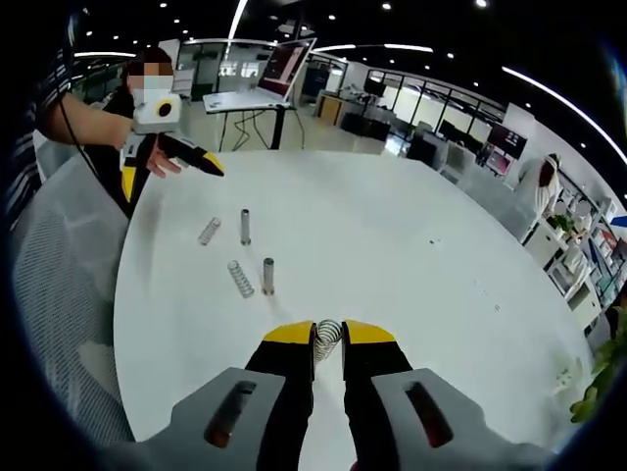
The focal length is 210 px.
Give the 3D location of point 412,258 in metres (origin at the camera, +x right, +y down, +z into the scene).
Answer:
(0.171, 0.050, 0.363)

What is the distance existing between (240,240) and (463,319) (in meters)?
0.391

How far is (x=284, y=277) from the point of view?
0.272 meters

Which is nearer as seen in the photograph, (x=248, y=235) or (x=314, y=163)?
(x=248, y=235)

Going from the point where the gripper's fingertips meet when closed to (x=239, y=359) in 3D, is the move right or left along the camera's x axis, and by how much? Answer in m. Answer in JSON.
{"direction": "left", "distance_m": 0.089}

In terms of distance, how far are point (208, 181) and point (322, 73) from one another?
5746 millimetres

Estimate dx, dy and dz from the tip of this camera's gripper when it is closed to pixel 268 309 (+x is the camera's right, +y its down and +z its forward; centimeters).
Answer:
(-6.7, 3.1, 10.4)

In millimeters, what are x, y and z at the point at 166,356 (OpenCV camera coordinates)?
(-167, 133, 143)

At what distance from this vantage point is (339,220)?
403 millimetres

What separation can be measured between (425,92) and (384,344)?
589.4 centimetres

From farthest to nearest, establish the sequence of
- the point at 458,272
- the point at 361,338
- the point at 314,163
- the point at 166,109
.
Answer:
1. the point at 314,163
2. the point at 458,272
3. the point at 166,109
4. the point at 361,338

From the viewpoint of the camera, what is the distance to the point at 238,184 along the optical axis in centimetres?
42.3

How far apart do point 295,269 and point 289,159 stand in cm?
41.1

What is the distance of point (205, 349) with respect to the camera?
16.8 cm

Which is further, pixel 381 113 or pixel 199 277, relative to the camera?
pixel 381 113

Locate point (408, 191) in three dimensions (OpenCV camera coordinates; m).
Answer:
(0.272, -0.127, 0.611)

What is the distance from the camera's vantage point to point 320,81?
14.872ft

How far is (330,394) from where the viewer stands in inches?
6.45

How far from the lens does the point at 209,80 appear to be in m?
3.541

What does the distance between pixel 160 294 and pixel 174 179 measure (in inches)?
12.54

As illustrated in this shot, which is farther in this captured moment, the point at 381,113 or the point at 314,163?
the point at 381,113

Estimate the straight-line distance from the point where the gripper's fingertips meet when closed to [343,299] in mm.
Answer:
143

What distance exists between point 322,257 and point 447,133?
5.032 m

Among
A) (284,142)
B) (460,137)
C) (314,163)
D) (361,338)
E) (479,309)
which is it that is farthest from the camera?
(460,137)

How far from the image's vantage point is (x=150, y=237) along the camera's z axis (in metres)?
0.253

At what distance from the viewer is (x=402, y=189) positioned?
60.9 centimetres

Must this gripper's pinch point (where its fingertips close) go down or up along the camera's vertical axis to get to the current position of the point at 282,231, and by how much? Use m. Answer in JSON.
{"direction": "up", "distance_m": 0.063}
